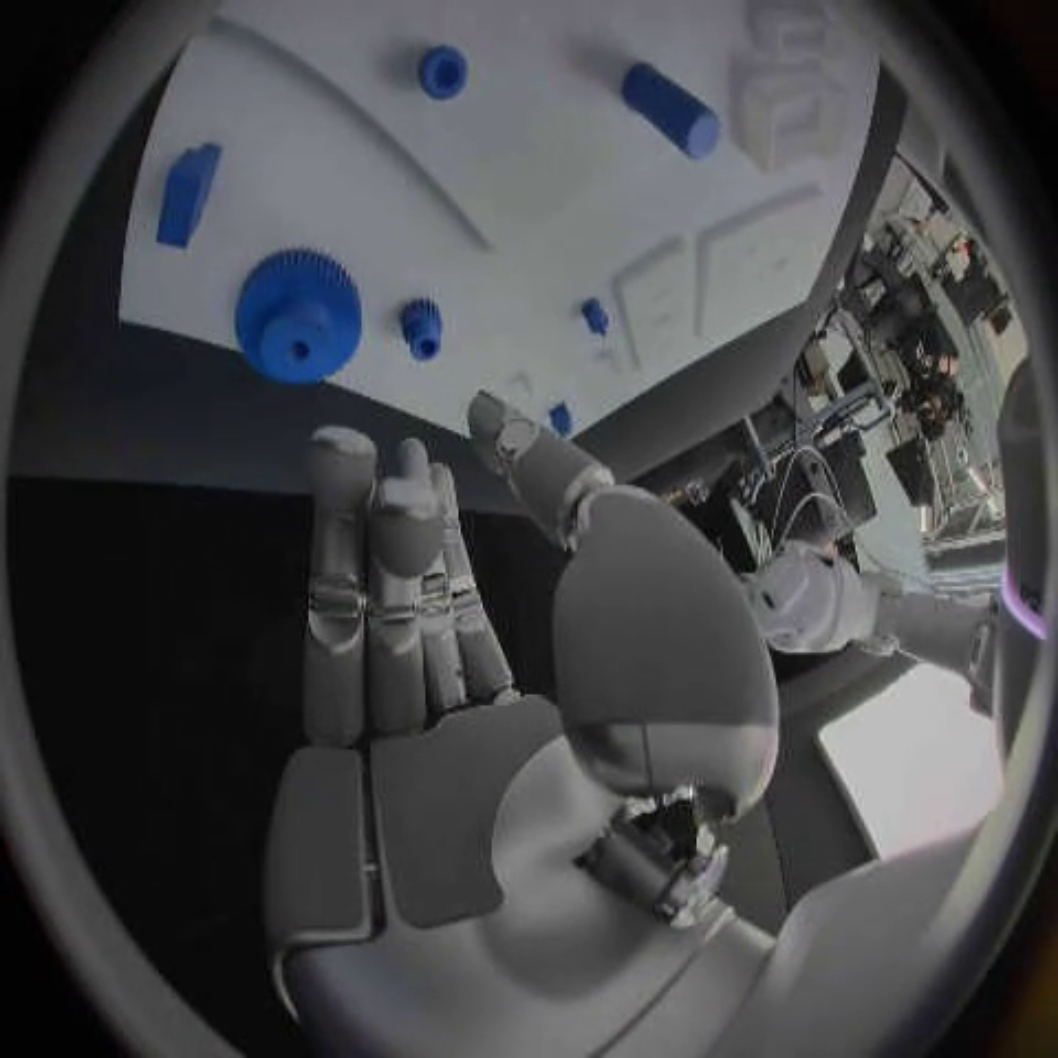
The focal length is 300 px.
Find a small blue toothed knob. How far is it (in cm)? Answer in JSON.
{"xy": [419, 320], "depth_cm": 12.5}
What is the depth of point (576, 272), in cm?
14.5
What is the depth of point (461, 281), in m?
0.129
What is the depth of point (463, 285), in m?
0.132
